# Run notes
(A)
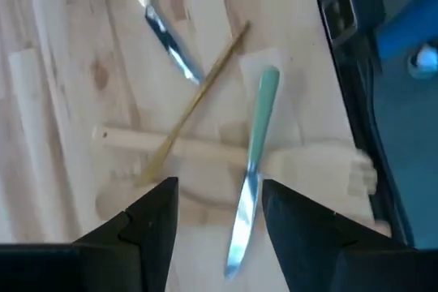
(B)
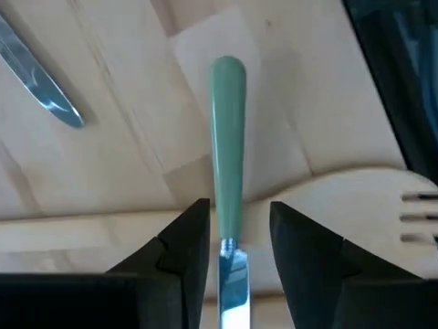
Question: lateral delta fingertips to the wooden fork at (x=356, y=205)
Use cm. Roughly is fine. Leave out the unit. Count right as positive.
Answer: +8

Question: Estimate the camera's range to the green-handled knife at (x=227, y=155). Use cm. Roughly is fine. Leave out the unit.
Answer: 16

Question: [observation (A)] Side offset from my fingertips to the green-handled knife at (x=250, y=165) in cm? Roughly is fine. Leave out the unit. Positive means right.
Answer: +5

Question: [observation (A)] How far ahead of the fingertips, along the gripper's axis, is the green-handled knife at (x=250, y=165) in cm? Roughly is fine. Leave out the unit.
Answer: 15

